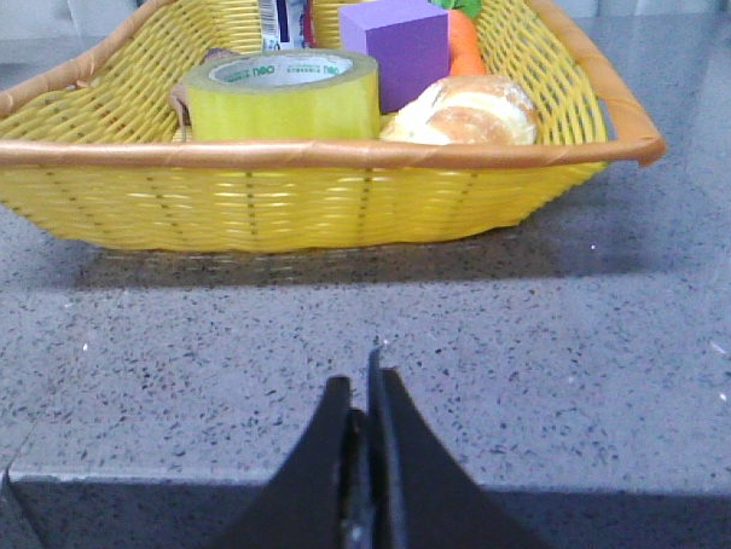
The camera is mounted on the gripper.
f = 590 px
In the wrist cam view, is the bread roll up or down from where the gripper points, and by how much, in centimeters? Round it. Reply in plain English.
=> 3 centimetres up in the wrist view.
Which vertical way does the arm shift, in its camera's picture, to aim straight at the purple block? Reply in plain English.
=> Up.
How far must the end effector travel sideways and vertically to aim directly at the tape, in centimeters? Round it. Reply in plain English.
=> You'd go 4 centimetres to the left and 4 centimetres up.
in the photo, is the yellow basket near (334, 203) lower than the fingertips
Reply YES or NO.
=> NO.
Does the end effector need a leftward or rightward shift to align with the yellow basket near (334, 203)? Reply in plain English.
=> From what I can see, left.
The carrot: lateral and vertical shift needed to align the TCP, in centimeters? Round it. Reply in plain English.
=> Shift 8 centimetres to the right and 7 centimetres up.
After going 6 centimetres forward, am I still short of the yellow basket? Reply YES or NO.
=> YES
